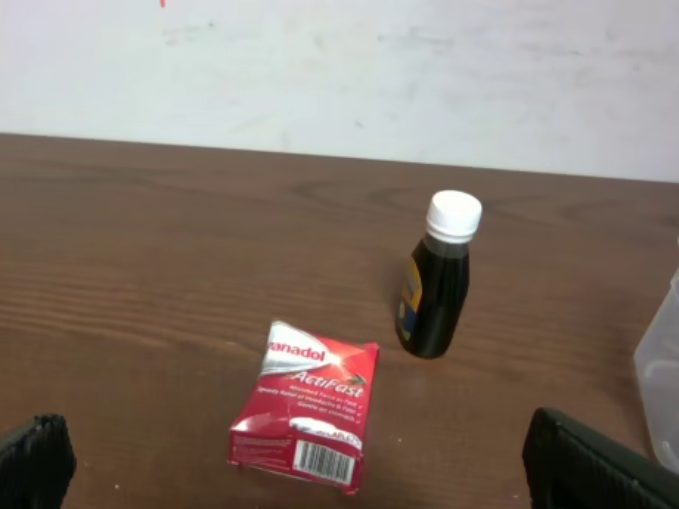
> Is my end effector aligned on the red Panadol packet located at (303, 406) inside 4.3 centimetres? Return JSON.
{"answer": false}
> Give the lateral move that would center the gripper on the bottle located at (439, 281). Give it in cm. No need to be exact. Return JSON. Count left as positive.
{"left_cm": -9}
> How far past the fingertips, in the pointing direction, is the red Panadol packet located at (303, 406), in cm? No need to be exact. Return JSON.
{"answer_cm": 12}
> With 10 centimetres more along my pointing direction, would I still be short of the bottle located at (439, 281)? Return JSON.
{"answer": true}
